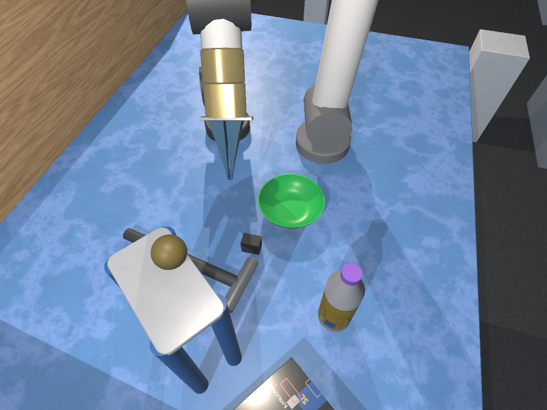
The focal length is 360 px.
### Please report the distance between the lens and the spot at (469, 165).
90.0 cm

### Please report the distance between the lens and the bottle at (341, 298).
54.9 cm

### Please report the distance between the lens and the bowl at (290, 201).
82.8 cm

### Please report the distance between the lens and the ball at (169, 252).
41.6 cm

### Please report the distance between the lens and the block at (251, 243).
72.6 cm

